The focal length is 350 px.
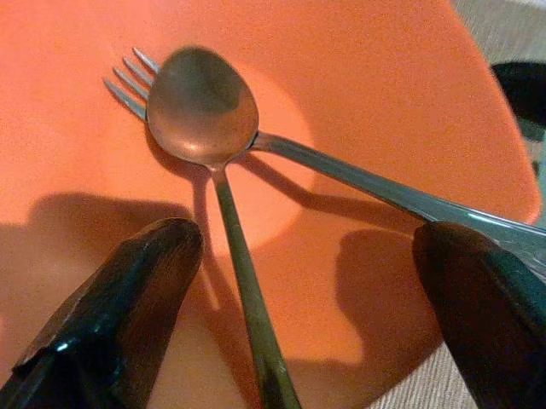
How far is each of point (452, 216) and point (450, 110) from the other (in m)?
0.043

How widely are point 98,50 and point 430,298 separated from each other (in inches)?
6.05

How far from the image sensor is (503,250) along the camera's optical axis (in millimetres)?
75

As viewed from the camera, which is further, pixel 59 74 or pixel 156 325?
pixel 59 74

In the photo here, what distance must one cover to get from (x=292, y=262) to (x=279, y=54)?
9.3 centimetres

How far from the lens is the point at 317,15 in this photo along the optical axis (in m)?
0.146

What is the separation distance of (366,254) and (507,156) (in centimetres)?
5.4

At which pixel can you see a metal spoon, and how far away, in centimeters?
(205,111), 13.4 centimeters

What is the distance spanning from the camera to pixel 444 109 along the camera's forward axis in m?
0.123

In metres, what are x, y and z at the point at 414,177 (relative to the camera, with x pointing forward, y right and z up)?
(0.121, 0.048, 0.009)

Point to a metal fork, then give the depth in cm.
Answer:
[358, 183], 11.6 cm

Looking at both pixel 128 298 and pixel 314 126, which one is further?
pixel 314 126

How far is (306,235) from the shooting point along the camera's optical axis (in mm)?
129

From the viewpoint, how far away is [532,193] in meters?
0.104

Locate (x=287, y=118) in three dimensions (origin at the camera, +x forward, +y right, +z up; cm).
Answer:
(15.4, 0.4, 3.8)

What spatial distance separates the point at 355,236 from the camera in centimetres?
11.9

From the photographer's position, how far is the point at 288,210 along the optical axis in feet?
0.456

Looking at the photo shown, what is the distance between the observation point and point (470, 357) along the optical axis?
2.97 inches

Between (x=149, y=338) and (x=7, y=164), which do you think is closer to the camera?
(x=149, y=338)
